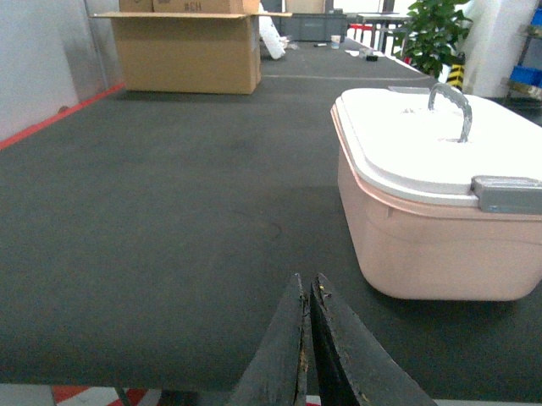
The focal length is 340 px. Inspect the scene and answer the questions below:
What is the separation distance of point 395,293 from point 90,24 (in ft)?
4.312

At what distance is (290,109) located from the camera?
1.049 metres

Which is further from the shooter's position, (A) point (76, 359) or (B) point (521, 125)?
(B) point (521, 125)

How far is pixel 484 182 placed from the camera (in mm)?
269

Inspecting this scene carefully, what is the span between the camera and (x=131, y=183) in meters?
0.623

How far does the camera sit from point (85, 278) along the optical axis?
0.411 metres

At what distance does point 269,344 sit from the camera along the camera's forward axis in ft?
0.232

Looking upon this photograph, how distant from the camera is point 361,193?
14.26 inches

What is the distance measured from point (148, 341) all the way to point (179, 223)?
19.8cm

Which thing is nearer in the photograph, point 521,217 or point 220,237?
point 521,217

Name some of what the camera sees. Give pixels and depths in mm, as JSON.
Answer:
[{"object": "box", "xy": [432, 245], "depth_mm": 310}]

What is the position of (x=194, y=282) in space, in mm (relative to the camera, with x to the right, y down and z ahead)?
(-99, 84, 408)

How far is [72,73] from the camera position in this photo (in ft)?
3.506

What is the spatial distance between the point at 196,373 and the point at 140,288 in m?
0.123

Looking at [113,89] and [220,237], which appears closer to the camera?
[220,237]

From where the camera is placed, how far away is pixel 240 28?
107.9cm

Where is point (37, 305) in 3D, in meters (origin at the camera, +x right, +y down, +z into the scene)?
(-0.266, 0.104, 0.378)

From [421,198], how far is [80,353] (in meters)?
0.360
